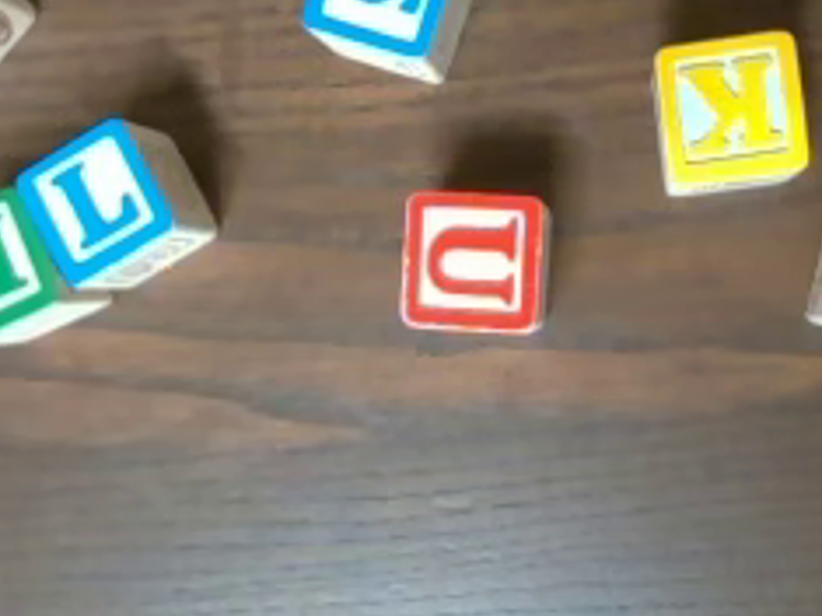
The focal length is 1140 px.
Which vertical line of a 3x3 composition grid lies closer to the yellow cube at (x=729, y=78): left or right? right
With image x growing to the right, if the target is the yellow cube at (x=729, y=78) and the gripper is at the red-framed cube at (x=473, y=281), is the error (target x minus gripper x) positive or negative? positive
